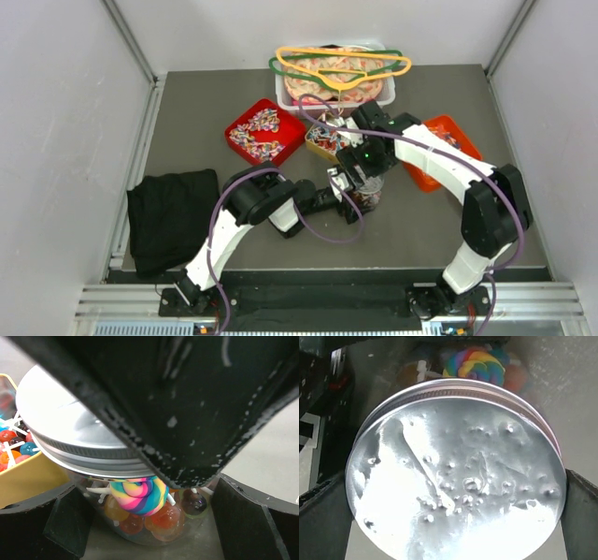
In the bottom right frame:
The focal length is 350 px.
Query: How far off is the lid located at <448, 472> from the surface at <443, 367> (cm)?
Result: 7.0 cm.
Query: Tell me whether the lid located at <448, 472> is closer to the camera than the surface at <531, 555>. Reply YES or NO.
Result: YES.
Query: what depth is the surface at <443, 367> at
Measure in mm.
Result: 179 mm.
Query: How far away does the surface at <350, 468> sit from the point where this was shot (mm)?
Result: 132 mm.
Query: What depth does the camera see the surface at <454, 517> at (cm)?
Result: 13.9 cm.
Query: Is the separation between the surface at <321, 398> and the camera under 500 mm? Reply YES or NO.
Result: YES.
